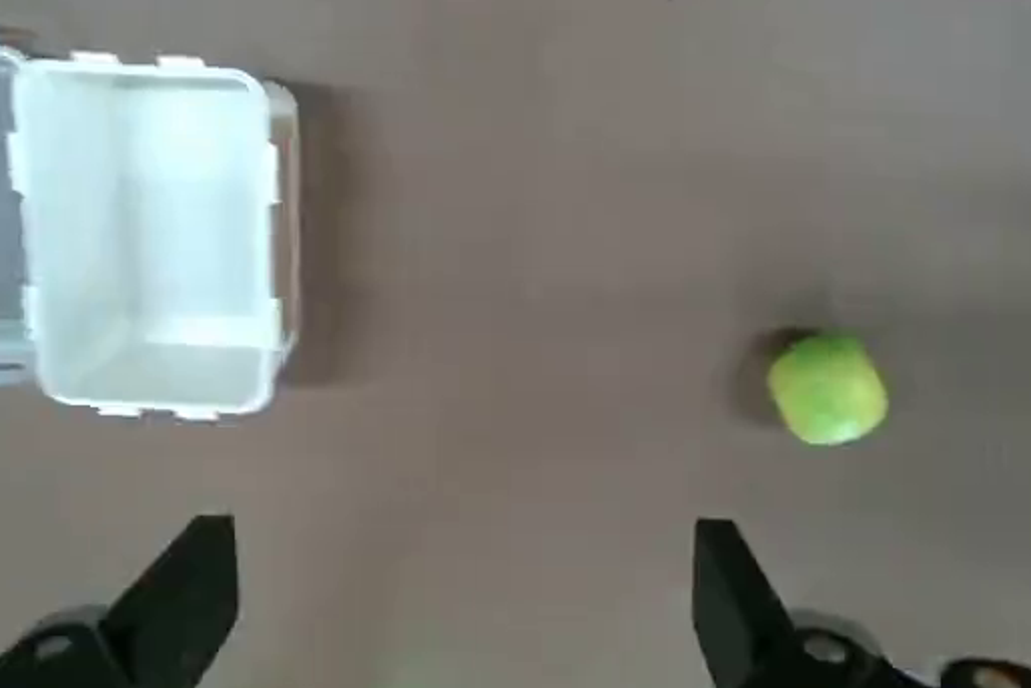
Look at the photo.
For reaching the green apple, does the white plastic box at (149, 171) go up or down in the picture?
down
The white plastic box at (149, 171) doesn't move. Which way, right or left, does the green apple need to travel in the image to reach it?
left
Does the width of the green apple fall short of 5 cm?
nope
